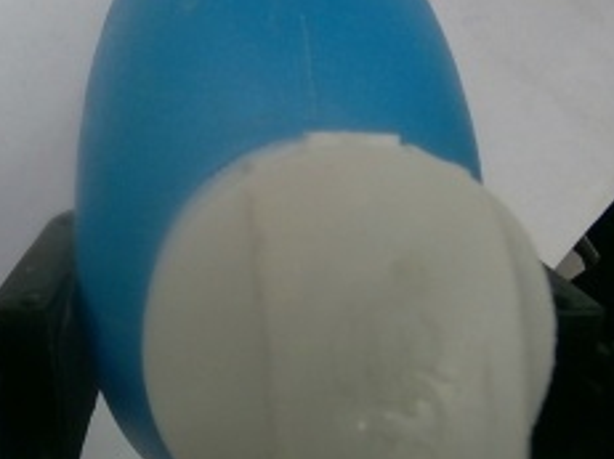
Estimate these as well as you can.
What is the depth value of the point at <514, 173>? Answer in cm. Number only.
25.7
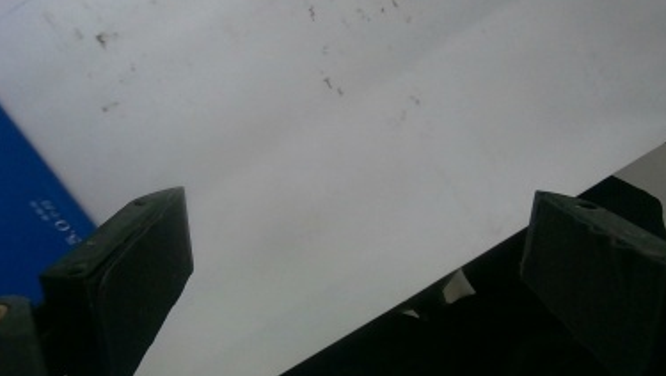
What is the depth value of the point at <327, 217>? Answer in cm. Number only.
27.0
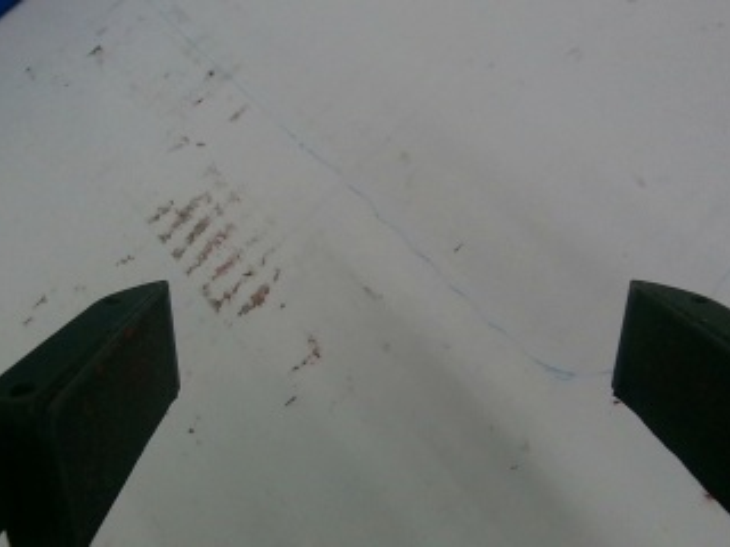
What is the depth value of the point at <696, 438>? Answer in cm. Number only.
7.9
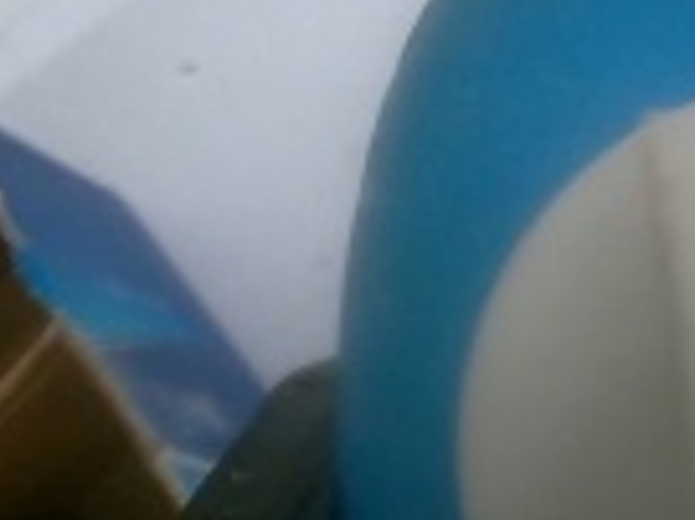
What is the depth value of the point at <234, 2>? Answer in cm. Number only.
51.0
